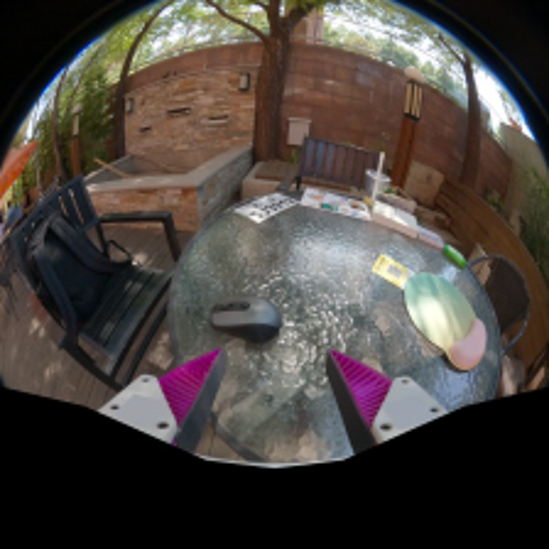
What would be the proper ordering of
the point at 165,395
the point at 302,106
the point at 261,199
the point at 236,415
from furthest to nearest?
the point at 302,106 → the point at 261,199 → the point at 236,415 → the point at 165,395

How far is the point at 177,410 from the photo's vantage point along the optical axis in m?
0.074

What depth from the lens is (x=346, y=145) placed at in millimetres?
1070

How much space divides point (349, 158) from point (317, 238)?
37.87 inches

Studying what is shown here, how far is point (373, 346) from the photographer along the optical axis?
270mm

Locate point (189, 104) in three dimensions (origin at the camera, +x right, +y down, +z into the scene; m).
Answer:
(-1.329, -2.652, 2.323)

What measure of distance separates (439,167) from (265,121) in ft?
10.155

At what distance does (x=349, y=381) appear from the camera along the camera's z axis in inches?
4.15

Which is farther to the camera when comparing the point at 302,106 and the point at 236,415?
the point at 302,106

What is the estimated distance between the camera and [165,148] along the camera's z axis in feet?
9.324

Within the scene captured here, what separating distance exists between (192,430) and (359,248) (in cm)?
45.4

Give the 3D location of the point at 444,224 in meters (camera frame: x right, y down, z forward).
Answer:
(2.723, -0.794, 2.540)

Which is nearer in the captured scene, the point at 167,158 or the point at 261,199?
the point at 261,199

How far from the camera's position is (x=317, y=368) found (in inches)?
9.64

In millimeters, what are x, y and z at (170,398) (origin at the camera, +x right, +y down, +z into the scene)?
(-52, 61, 83)

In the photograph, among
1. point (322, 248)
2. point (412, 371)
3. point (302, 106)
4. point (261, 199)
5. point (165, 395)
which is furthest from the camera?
point (302, 106)

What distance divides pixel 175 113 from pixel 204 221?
2.435 m

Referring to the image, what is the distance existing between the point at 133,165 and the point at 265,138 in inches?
101.31

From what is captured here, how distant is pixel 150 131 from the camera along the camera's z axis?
260.2 centimetres

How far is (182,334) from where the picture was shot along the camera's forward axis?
259 millimetres

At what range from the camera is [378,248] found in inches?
18.00

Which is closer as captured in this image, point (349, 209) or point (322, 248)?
point (322, 248)

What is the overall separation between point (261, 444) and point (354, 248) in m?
0.405
